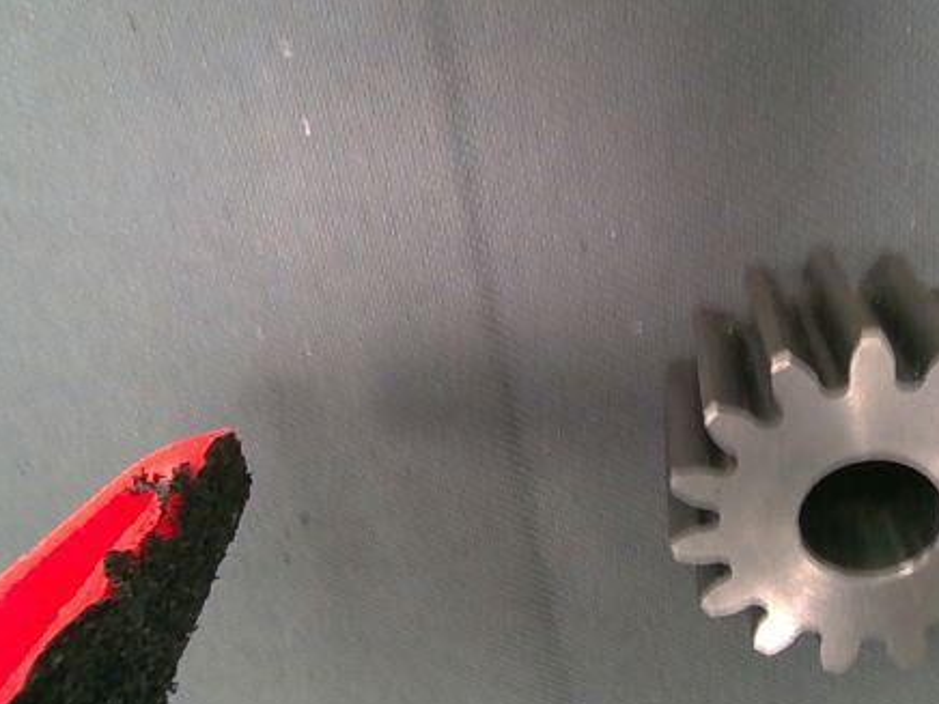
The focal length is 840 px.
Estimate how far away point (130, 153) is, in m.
0.10
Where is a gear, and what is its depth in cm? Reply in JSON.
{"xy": [862, 451], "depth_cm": 8.4}
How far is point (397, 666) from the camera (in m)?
0.14
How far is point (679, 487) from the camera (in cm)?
8.8
